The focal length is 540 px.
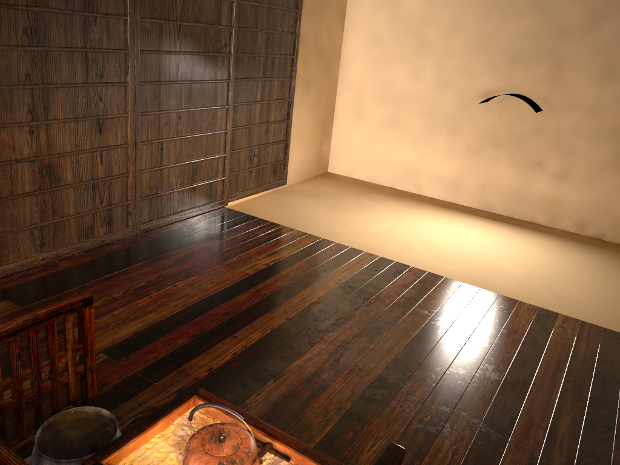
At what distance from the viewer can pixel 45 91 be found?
113 inches

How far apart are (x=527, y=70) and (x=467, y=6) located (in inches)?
31.2

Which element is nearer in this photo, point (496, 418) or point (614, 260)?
point (496, 418)

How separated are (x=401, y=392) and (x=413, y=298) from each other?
92cm

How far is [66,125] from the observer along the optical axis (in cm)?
303

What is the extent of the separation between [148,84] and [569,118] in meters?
3.44

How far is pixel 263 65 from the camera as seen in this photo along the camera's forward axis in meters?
4.48

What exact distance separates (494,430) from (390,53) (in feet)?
13.1

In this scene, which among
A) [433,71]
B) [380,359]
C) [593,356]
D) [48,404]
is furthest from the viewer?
[433,71]

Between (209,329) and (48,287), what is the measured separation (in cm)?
95

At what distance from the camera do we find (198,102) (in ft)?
12.7

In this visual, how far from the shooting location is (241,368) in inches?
93.0

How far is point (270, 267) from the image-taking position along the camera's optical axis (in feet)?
11.1

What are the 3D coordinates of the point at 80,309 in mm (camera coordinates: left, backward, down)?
(775, -1814, 311)

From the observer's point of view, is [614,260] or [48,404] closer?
[48,404]

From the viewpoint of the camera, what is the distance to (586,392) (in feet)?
8.03

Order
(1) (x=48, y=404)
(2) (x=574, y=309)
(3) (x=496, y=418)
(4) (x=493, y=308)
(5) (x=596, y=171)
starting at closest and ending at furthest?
(1) (x=48, y=404)
(3) (x=496, y=418)
(4) (x=493, y=308)
(2) (x=574, y=309)
(5) (x=596, y=171)

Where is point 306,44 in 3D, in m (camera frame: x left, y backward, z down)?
(0.03, -4.97, -1.60)

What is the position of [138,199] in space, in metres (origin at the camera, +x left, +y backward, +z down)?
(1.15, -3.61, -0.12)

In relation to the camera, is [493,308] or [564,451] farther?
[493,308]

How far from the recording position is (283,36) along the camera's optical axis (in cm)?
462

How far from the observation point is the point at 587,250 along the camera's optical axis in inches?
171

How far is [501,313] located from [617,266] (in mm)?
1609
